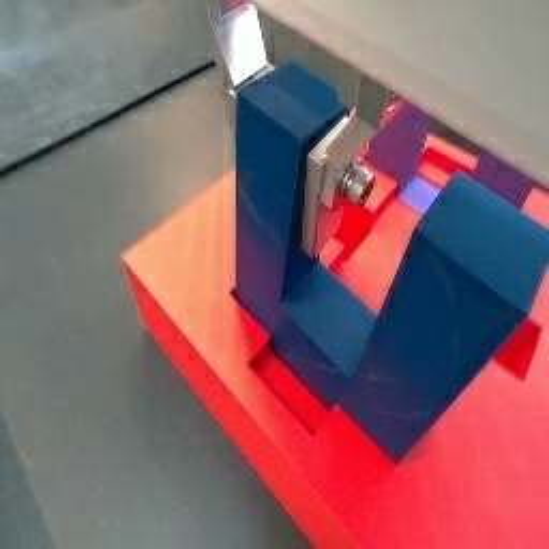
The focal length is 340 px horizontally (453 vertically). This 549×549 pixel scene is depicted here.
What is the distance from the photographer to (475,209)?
96mm

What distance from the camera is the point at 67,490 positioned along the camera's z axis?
0.599 feet

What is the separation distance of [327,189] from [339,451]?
8.3 centimetres

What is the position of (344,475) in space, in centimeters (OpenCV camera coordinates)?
(3.1, 6.2, 13.7)

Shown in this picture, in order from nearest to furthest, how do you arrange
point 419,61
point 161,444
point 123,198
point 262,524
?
point 419,61 < point 262,524 < point 161,444 < point 123,198

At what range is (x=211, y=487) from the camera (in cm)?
18.4

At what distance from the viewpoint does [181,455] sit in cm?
19.3

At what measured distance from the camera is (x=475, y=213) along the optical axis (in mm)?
95

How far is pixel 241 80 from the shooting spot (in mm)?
128

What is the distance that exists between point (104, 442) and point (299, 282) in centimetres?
13.8

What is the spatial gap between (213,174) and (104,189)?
0.343ft

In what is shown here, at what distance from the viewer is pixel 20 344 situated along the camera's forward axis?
230 mm

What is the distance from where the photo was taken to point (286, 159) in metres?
0.115

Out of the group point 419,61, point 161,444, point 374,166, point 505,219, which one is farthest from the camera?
point 374,166

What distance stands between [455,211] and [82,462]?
0.209 meters

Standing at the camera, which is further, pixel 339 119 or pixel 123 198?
pixel 123 198

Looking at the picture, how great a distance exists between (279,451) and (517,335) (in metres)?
0.146

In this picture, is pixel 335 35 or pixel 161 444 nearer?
pixel 335 35

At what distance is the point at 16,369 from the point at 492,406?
0.913ft

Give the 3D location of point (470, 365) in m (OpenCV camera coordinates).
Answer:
(0.059, 0.020, 0.098)

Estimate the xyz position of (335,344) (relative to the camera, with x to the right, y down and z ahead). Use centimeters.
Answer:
(3.0, 2.3, 14.9)

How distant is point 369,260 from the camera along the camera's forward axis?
8.41 inches
